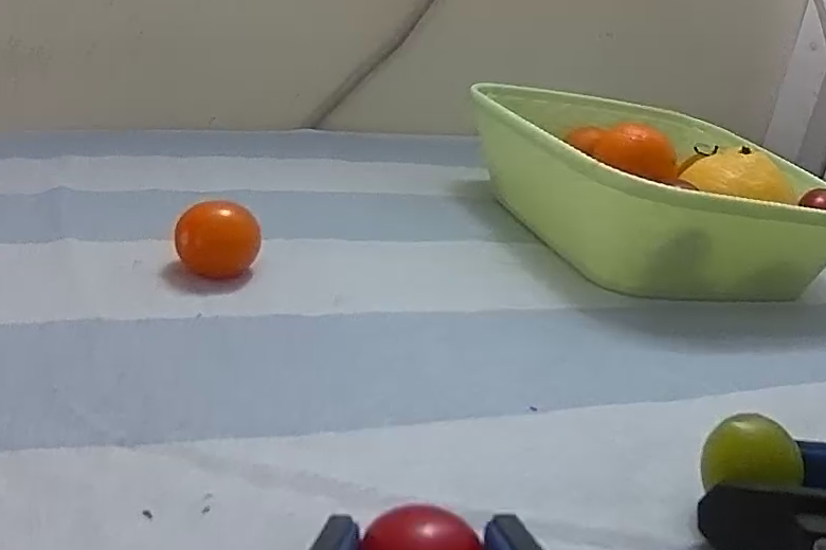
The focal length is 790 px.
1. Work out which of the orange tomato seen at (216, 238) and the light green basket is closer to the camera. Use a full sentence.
Between the orange tomato seen at (216, 238) and the light green basket, the one that comes first in depth is the orange tomato.
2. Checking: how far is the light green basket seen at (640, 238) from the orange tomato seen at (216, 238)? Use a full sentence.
The actual distance between the light green basket seen at (640, 238) and the orange tomato seen at (216, 238) is close to 16.6cm.
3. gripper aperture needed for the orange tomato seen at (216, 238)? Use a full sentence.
Width-wise, the orange tomato seen at (216, 238) comes in at 3.1cm.
